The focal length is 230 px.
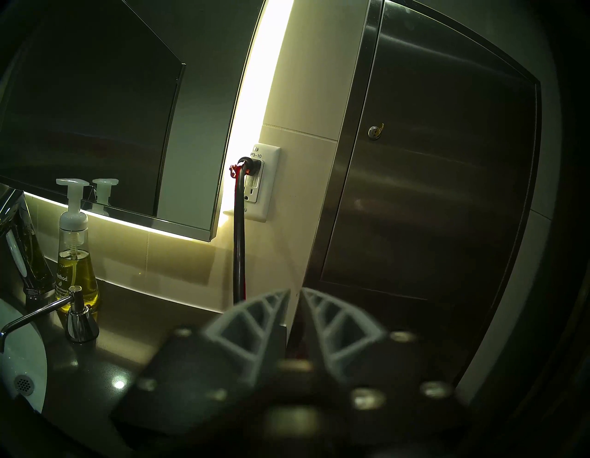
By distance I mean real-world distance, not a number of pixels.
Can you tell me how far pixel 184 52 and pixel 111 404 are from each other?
1.472 feet

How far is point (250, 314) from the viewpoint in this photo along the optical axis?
94mm

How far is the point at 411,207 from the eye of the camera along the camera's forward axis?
368mm

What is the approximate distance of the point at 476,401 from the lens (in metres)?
0.47

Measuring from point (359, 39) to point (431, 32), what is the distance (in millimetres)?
140

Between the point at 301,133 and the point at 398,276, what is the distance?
11.72 inches

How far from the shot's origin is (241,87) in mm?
282

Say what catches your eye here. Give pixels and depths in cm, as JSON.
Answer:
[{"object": "small brass key", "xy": [380, 127], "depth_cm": 34.2}]

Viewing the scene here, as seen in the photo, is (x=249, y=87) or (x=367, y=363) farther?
(x=249, y=87)

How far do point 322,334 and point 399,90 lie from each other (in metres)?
0.40

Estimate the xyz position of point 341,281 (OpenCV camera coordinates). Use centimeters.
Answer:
(8.3, 9.1, 39.2)

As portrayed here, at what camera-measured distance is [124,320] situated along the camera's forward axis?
0.31 meters

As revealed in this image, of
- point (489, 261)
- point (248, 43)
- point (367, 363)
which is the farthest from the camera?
point (489, 261)

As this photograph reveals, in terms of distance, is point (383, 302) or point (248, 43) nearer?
point (248, 43)

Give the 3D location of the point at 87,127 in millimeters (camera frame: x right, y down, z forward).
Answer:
(-314, -156, 274)

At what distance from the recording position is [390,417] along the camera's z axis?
4.5cm

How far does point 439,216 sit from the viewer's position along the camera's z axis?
372 mm

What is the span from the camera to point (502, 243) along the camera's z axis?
0.39m
